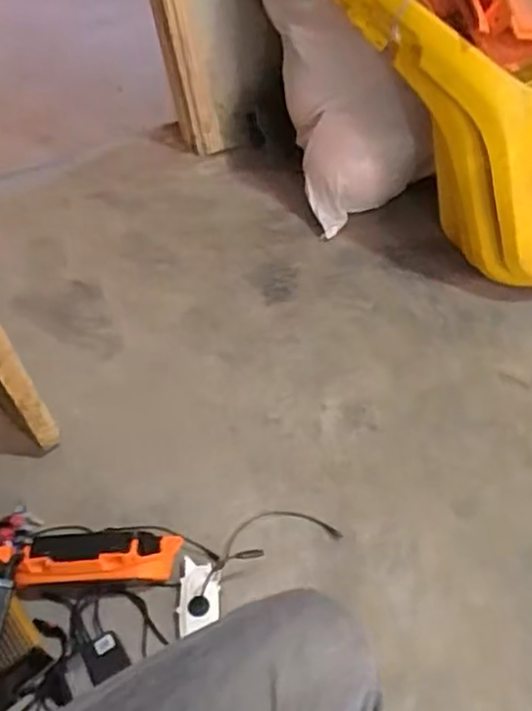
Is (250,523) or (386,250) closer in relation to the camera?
(250,523)

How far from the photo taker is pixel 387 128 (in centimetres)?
133.7

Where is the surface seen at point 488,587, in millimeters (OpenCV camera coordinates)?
(301, 314, 887)

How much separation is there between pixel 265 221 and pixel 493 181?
591mm

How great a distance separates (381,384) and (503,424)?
0.211 metres

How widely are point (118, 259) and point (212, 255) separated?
8.83 inches

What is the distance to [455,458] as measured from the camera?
105.6cm

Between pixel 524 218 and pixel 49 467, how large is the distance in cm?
93.7

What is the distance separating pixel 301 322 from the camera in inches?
52.64

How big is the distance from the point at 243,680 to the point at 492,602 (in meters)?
0.558

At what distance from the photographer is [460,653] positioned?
834 mm

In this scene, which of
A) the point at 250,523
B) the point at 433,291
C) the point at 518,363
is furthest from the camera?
the point at 433,291

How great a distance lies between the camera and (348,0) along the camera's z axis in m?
1.203

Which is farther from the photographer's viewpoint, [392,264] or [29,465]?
[392,264]

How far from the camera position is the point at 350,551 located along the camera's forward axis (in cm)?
98.5

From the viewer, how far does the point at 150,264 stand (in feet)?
5.268

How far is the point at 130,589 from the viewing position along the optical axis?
1.003 meters

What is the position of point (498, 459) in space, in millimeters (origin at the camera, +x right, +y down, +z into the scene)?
(364, 162, 1041)

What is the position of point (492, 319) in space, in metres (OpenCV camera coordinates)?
(0.416, -0.066, 1.244)

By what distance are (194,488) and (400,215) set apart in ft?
2.431

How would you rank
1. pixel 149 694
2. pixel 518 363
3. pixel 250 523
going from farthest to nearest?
pixel 518 363
pixel 250 523
pixel 149 694

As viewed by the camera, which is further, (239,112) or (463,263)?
(239,112)

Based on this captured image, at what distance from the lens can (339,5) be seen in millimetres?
1235
